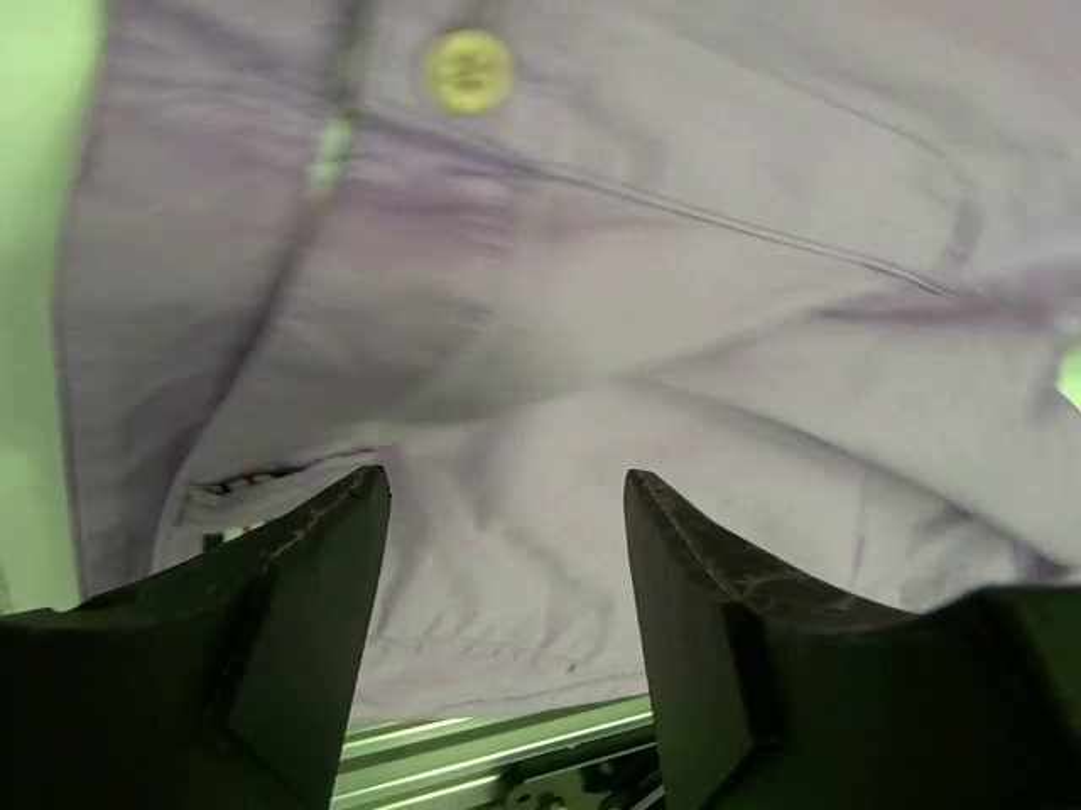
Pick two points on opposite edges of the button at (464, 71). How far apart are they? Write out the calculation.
Physical size ≈ 2.0 cm
Opposite edges: (426, 71), (512, 71)
Size in pixels = 512 - 426 = 86 px
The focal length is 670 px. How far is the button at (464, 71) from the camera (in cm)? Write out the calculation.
Depth = focal length · physical size / size in pixels = 670 · 2.0 / 86 = 15.6 cm
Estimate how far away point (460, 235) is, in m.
0.168
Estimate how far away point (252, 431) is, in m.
0.175
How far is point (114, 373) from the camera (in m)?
0.157
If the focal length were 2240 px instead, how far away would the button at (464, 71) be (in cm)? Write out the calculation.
Depth = focal length · physical size / size in pixels = 2240 · 2.0 / 86 = 52.1 cm
